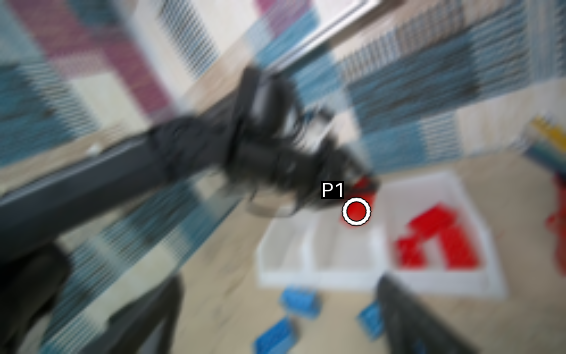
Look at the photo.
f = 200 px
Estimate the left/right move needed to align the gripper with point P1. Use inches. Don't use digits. Right by four inches
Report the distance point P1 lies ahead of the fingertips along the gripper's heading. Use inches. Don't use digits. Six inches
